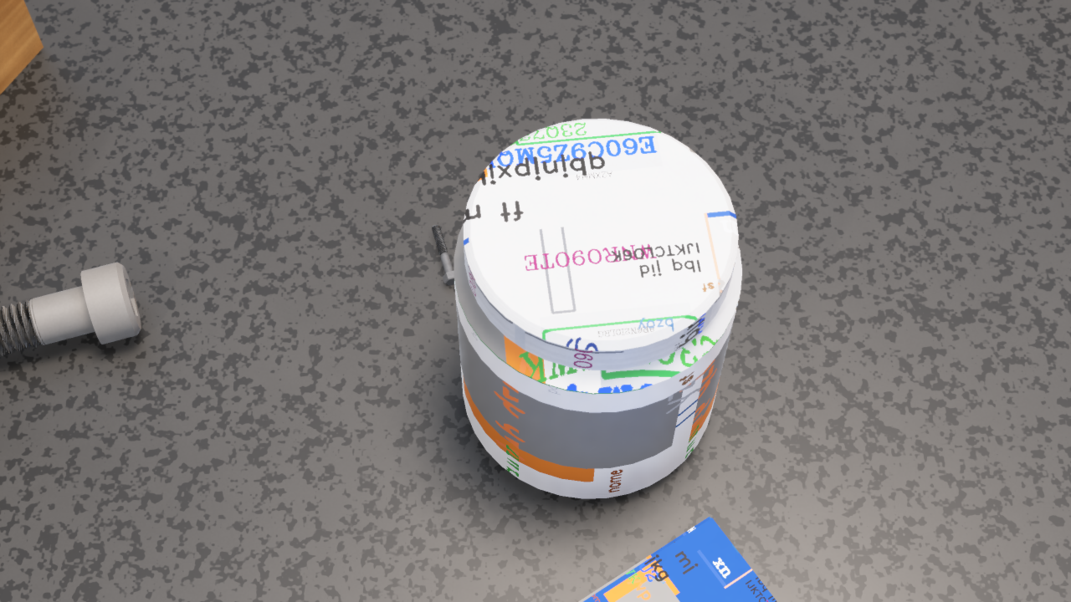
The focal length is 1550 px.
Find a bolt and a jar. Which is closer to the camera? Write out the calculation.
Bolt: at (443, 256), depth ≈ 52.5 cm
Jar: at (595, 305), depth ≈ 40.6 cm
Compare the depths: 40.6 < 52.5
Closer to the camera: jar
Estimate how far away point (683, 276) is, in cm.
41.0
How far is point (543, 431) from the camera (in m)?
0.443
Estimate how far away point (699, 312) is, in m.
0.406
